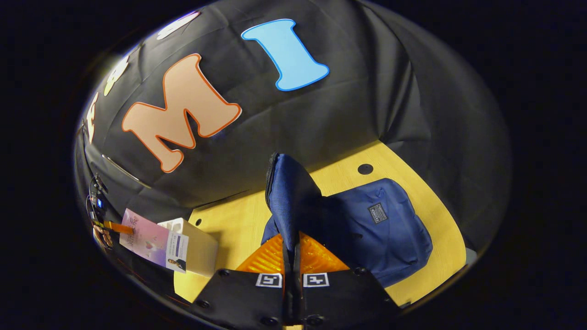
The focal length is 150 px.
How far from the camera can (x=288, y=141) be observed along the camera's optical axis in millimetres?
464

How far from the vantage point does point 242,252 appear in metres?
0.40

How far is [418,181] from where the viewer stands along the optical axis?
0.33m

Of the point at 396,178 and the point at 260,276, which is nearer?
the point at 260,276

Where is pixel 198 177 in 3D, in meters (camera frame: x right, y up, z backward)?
(-0.358, -0.035, -0.468)

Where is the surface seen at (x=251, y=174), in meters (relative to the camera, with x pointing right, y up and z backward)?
(-0.159, -0.025, -0.528)

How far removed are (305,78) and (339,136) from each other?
0.25 metres

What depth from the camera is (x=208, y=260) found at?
1.201 feet

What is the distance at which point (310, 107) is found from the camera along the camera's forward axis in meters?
0.40

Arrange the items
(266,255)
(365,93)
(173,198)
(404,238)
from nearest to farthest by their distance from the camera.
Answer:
(266,255)
(404,238)
(365,93)
(173,198)

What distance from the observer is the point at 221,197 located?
58.9cm

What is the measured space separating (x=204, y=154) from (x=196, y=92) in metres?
0.22

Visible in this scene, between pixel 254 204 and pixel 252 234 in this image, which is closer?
pixel 252 234

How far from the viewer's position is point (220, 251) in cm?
42.4

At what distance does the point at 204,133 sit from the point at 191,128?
4.6 centimetres

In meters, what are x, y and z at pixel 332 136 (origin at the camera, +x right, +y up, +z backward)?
(0.131, 0.125, -0.477)

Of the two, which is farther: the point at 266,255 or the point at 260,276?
the point at 266,255

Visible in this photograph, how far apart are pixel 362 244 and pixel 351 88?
0.47 m

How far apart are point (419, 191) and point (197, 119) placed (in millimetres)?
679

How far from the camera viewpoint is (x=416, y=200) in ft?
0.96

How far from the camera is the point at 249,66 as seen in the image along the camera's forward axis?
0.947 ft

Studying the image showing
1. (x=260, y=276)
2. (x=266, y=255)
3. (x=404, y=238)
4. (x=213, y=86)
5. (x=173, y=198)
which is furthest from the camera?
(x=173, y=198)

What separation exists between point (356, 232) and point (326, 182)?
0.26 meters
